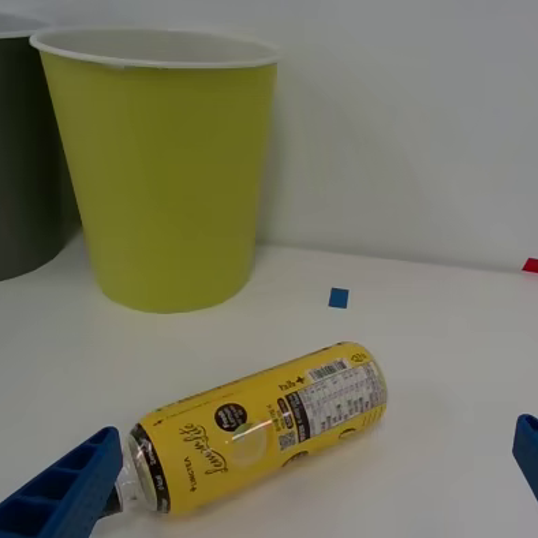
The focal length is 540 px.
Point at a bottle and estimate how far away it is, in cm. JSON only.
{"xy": [201, 449], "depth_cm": 30.5}
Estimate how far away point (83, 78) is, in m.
0.381
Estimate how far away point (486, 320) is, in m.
0.551
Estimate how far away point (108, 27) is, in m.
0.510
